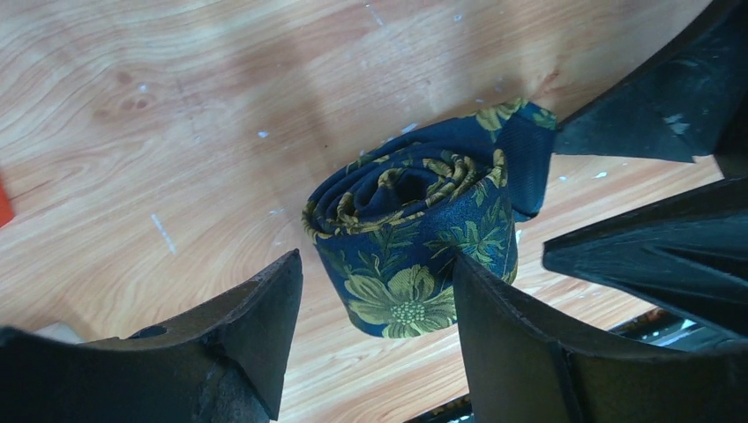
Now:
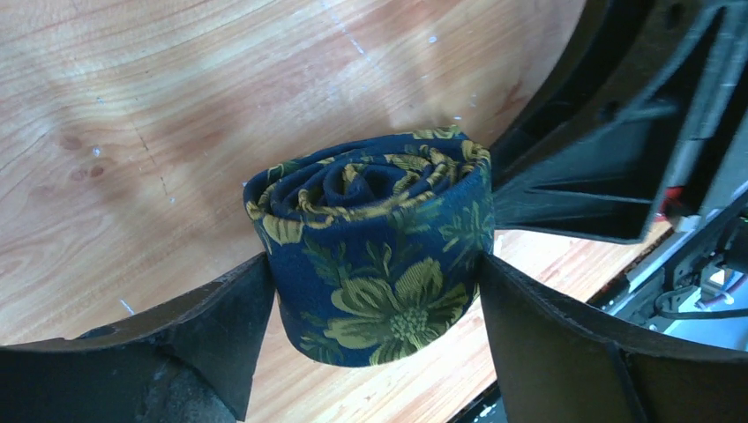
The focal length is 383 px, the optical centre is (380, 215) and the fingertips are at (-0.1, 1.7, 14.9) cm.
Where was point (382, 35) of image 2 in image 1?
[404, 8]
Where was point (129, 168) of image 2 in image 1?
[166, 105]
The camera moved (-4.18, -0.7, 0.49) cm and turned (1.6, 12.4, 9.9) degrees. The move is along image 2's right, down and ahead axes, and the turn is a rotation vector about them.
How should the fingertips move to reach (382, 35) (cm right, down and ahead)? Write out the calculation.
In image 1: (404, 8)
Lens distortion: small
Corrected for the turn = (404, 8) rotated by (-1.6, -12.4, -9.9) degrees = (286, 24)
Disparity in x = 286 - 382 = -96 px
Pixels from centre = 286 - 380 = -94 px
Depth = (focal length · move right - pixels from centre · move ahead) / disparity = (383 · (-4.18) - (-94) · 0.49) / (-96) = (-1600.94 - (-46.06)) / (-96) = -1554.88 / (-96) = 16.2 cm
Right of the camera = (x - centre x) · depth / focal length = (382 - 380) · 16.2 / 383 = 0.1 cm
Down from the camera = (y - centre y) · depth / focal length = (35 - 215) · 16.2 / 383 = -7.6 cm
Offset = (right, down, depth) - fingertips = (0.1, -7.6, 16.2) - (-0.1, 1.7, 14.9) = (0.2, -9.3, 1.3) cm
Between the fingers? no
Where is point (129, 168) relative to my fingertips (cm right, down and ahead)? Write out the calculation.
In image 1: (166, 105)
Lens distortion: small
Corrected for the turn = (166, 105) rotated by (-1.6, -12.4, -9.9) degrees = (24, 151)
Disparity in x = 24 - 129 = -105 px
Pixels from centre = 24 - 380 = -356 px
Depth = (focal length · move right - pixels from centre · move ahead) / disparity = (383 · (-4.18) - (-356) · 0.49) / (-105) = (-1600.94 - (-174.44)) / (-105) = -1426.5 / (-105) = 13.6 cm
Right of the camera ≈ -9.1 cm
Down from the camera ≈ -1.7 cm
Offset = (right, down, depth) - fingertips = (-9.1, -1.7, 13.6) - (-0.1, 1.7, 14.9) = (-9.0, -3.4, -1.3) cm
Between the fingers? no
